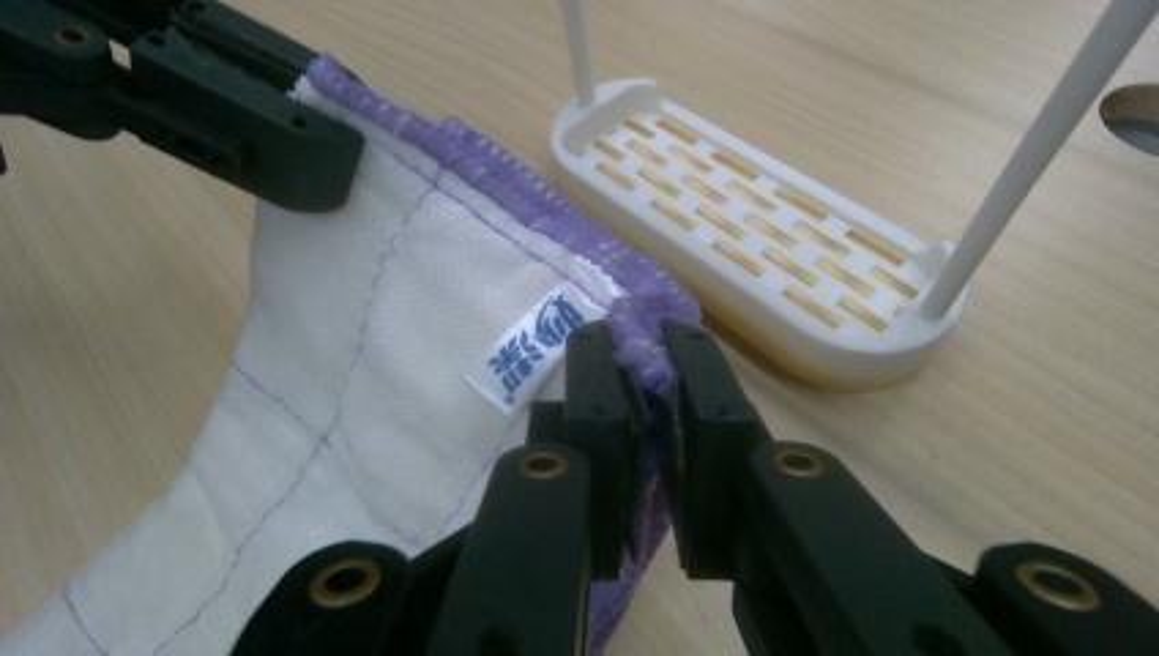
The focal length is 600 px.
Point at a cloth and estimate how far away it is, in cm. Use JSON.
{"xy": [493, 241], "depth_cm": 11.2}
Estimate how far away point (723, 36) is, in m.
0.307
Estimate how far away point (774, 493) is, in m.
0.064
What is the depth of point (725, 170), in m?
0.237
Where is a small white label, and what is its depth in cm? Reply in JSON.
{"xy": [509, 375], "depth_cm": 9.9}
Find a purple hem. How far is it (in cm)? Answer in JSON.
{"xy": [657, 302], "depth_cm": 10.5}
